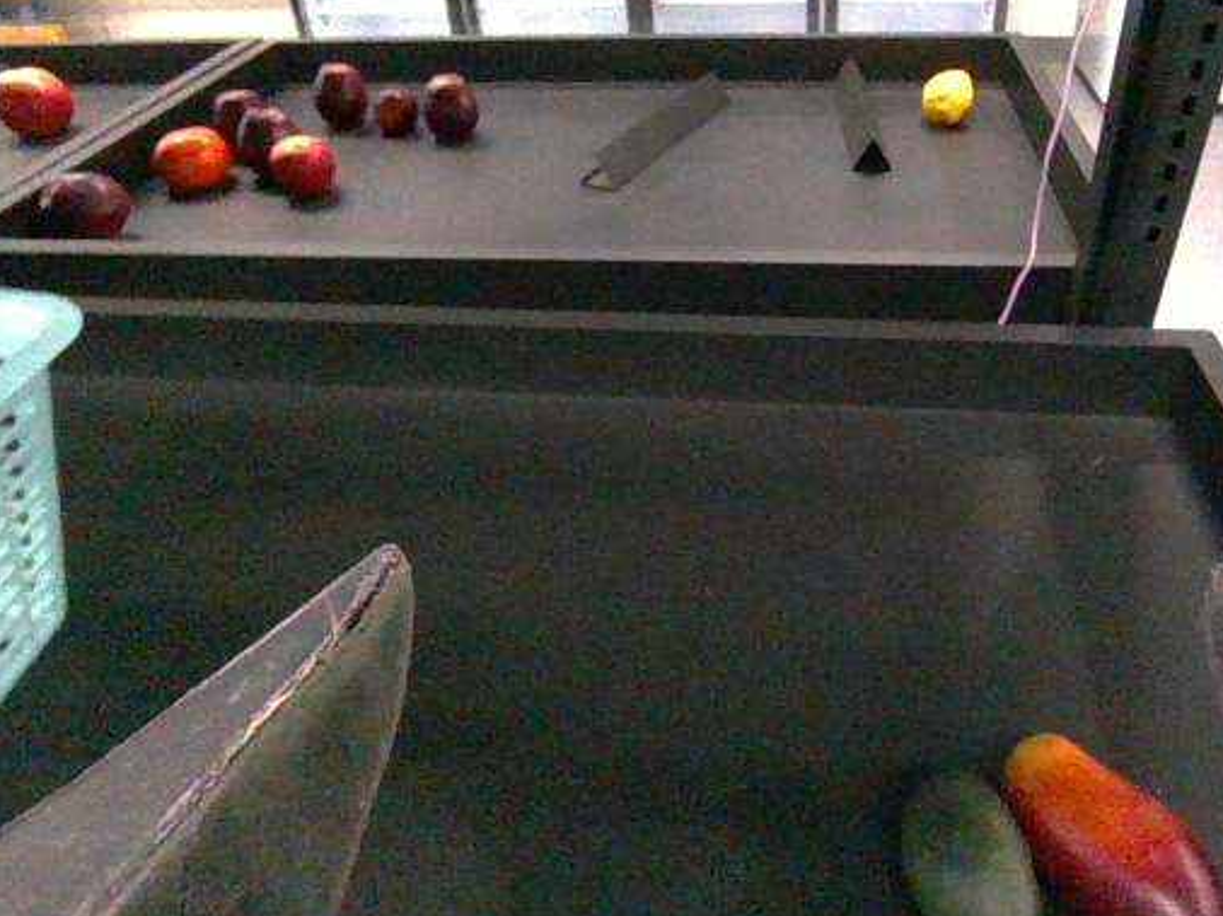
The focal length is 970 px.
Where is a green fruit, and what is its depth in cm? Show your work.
Location: (960, 844)
Edge pixels: (908, 877), (1025, 848)
Apparent size = sqrt((1025 - 908)**2 + (877 - 848)**2) = 121 px
Physical size ~ 5.6 cm
Depth = focal length * physical size / apparent size = 970 * 5.6 / 121 = 44.9 cm
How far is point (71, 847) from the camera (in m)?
0.061
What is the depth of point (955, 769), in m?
0.521
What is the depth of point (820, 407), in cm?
80.9
